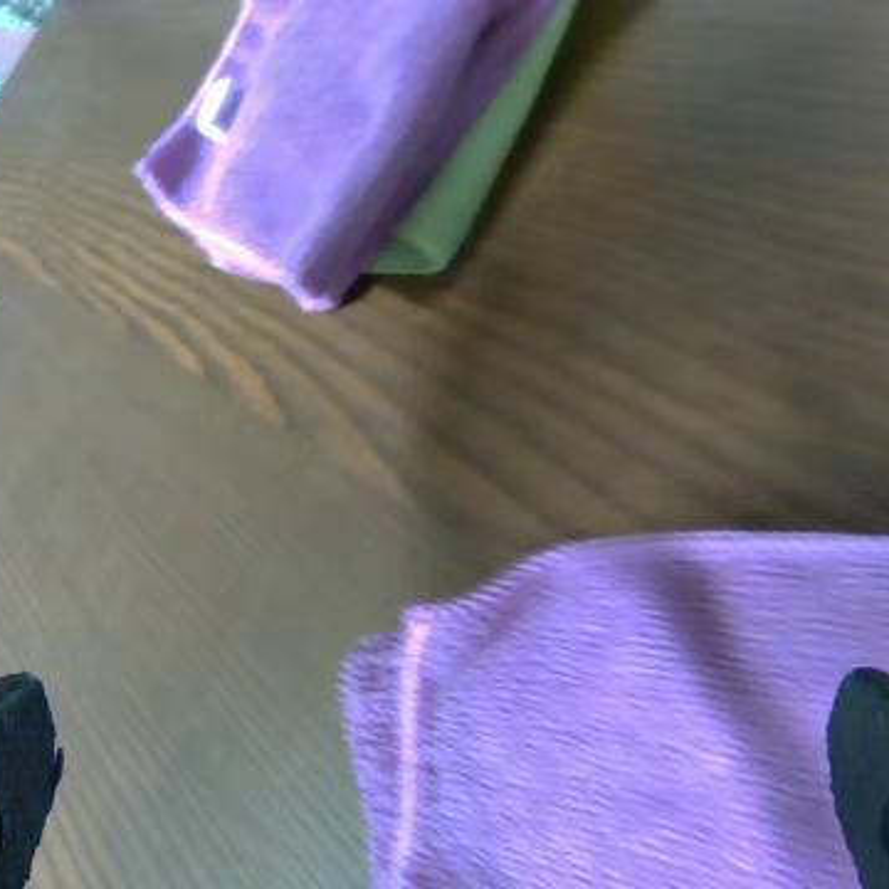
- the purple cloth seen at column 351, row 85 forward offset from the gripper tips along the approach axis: 22.3 cm
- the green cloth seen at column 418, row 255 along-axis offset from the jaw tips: 20.5 cm
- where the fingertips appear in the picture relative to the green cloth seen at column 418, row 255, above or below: below
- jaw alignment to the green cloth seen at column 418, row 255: left: 0.5 cm, up: 1.5 cm
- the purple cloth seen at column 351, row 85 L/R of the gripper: left
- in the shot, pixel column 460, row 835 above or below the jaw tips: below
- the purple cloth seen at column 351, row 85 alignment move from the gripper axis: left: 2.8 cm, up: 6.9 cm
